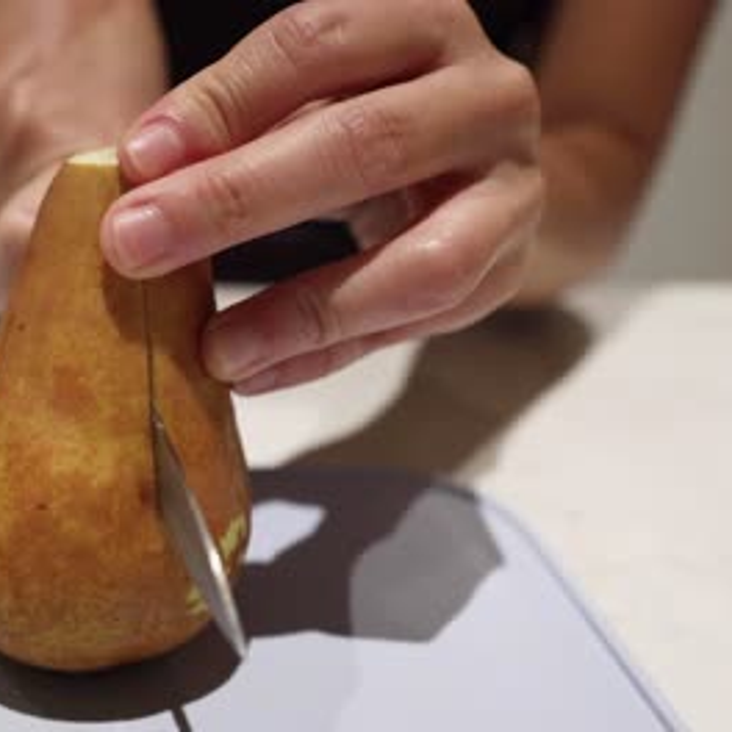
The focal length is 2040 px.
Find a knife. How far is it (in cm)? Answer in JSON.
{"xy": [192, 536], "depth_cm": 41.4}
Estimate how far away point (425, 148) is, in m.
0.45
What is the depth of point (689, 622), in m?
0.48
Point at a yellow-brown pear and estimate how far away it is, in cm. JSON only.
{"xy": [87, 450], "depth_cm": 42.0}
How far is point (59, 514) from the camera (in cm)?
41.7
